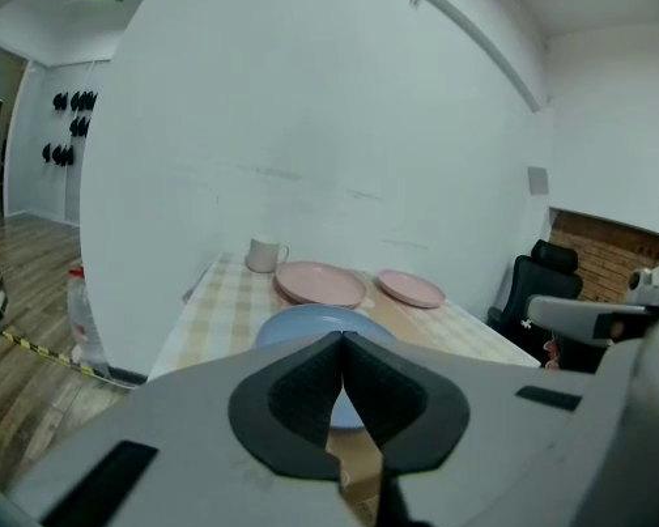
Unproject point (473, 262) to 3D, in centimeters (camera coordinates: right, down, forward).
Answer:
(85.6, 1.2, 101.3)

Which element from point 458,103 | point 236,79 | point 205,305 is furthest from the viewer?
point 458,103

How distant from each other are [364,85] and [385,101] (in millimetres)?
98

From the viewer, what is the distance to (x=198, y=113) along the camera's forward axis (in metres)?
0.427

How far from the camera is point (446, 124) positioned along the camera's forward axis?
2.154ft

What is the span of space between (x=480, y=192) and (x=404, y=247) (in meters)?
0.580

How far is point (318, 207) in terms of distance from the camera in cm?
64.2

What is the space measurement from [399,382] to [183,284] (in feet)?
2.446

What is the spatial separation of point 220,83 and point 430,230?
38.68 inches

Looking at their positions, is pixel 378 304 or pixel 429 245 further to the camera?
pixel 429 245

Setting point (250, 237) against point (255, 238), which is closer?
point (255, 238)

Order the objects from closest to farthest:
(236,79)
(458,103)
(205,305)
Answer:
(205,305), (236,79), (458,103)

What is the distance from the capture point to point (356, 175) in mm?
638

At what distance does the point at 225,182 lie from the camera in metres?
0.531

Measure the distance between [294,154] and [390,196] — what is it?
0.386 m

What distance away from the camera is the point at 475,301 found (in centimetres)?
116.1

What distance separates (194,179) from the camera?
49.9 centimetres

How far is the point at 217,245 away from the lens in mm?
590

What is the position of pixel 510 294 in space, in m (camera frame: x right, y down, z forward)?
(1.278, 0.263, 1.101)

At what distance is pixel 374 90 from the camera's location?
534 mm

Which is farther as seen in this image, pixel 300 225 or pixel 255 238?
pixel 300 225

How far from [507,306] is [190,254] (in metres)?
1.797

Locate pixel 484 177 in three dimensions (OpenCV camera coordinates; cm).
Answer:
(84.0, -44.7, 82.5)
